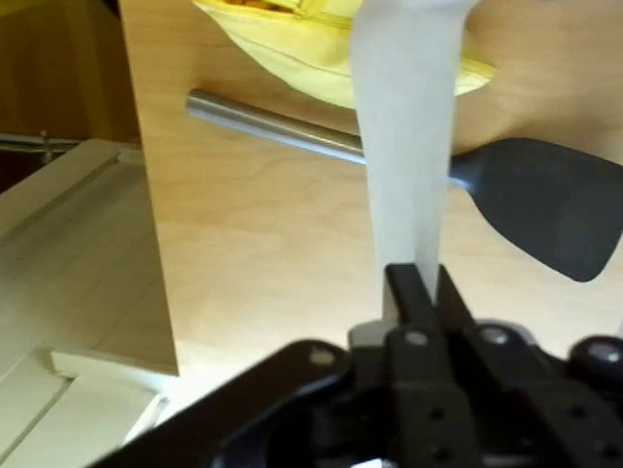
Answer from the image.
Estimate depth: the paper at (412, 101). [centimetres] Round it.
Somewhere near 18 centimetres.
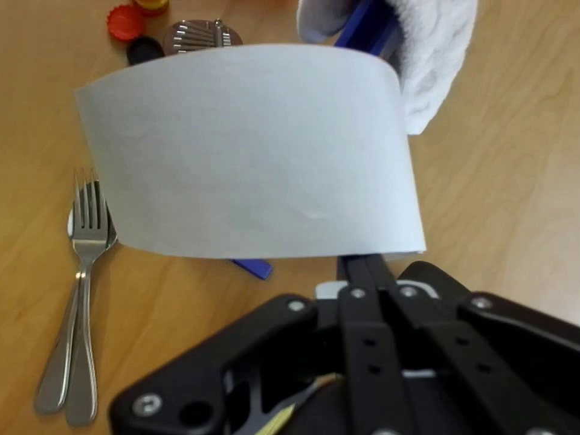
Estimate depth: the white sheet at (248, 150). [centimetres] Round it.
Somewhere near 14 centimetres.
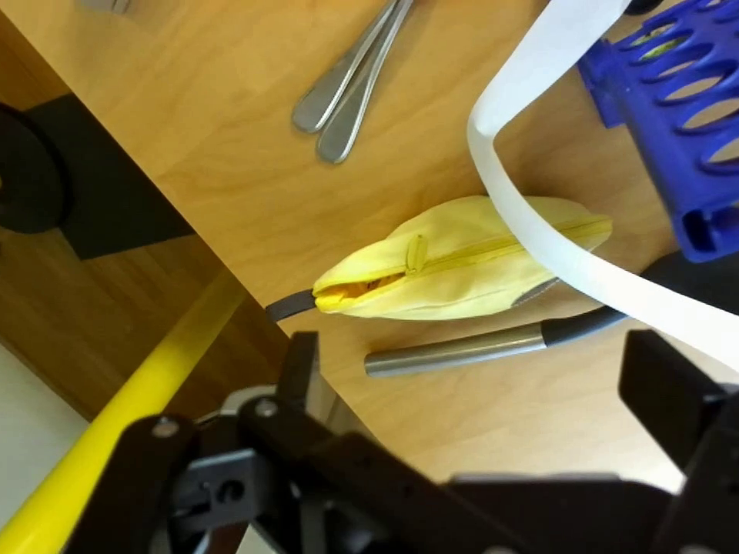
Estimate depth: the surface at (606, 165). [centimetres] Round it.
Somewhere near 37 centimetres.
